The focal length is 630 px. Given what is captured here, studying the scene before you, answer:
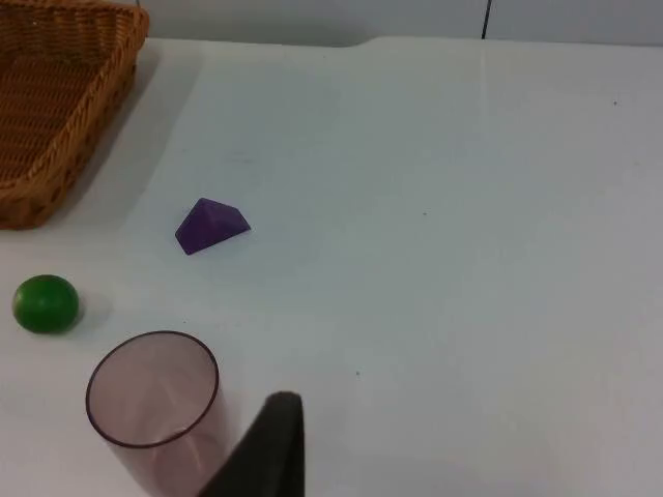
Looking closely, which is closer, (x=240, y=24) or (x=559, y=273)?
(x=559, y=273)

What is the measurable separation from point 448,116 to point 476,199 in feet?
0.395

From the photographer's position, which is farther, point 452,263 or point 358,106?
point 358,106

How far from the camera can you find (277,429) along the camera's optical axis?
0.099 meters

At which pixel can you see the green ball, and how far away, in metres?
[47,302], 0.447 metres

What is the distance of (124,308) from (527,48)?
1.726ft

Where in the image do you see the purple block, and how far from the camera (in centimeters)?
(212, 224), 51.2 centimeters

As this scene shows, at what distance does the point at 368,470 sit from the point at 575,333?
0.617ft

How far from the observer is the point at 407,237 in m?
0.532

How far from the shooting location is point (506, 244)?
527mm

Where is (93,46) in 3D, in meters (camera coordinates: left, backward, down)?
(0.251, -0.678, -0.235)

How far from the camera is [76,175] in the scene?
1.875 ft

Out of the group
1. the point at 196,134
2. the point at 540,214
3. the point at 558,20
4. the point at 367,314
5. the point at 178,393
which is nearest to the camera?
the point at 178,393

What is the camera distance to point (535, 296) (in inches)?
19.36

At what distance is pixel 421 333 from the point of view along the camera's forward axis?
1.540 feet

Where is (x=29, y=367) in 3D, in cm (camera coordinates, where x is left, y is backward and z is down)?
(21.3, -45.3, 7.1)

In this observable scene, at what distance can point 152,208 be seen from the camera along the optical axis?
555 millimetres

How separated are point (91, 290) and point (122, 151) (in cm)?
16.8

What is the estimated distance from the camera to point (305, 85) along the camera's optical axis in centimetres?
67.5
